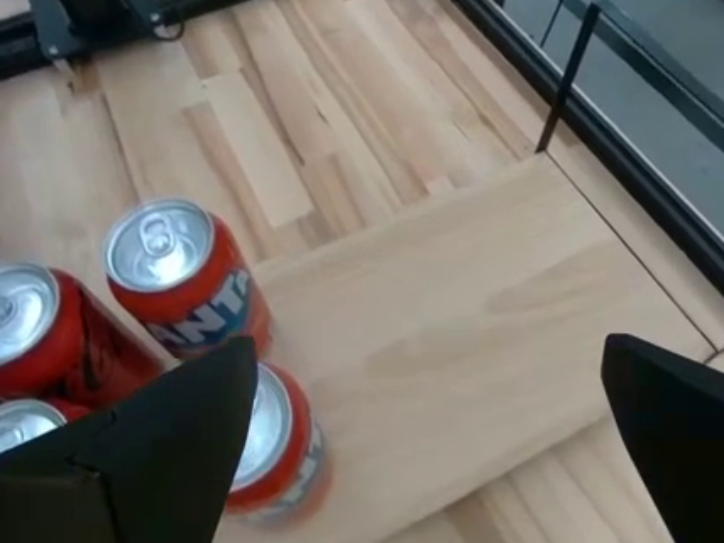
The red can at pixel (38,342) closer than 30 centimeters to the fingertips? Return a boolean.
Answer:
true
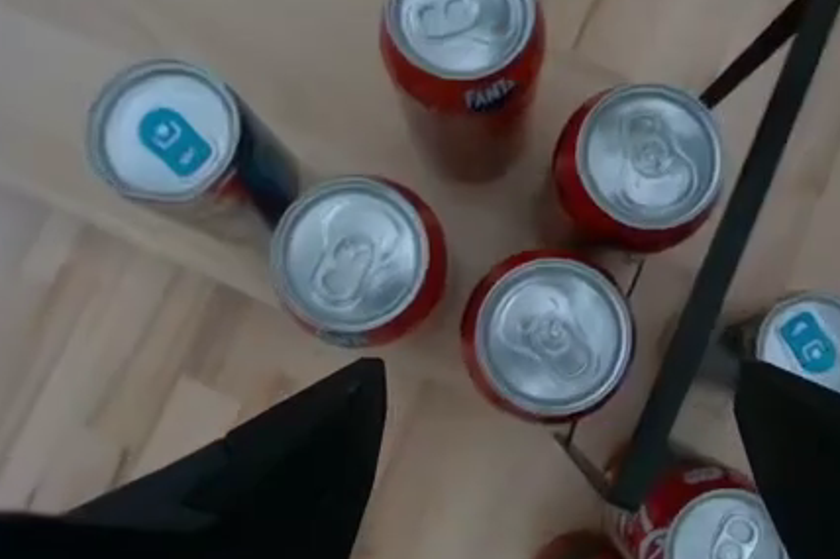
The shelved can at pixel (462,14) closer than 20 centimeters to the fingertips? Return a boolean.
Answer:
true
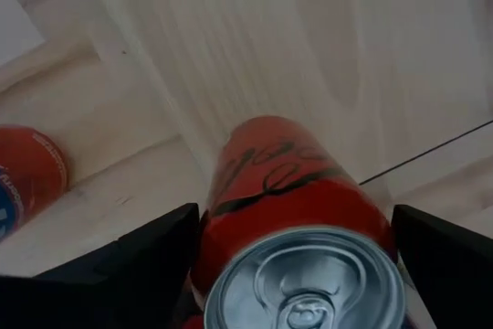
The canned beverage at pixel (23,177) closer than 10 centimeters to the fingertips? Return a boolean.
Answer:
false
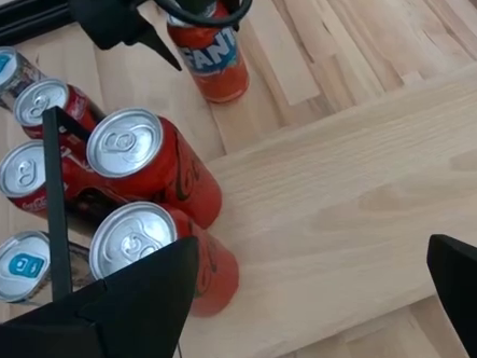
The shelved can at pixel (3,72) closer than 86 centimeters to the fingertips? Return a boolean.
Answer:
true
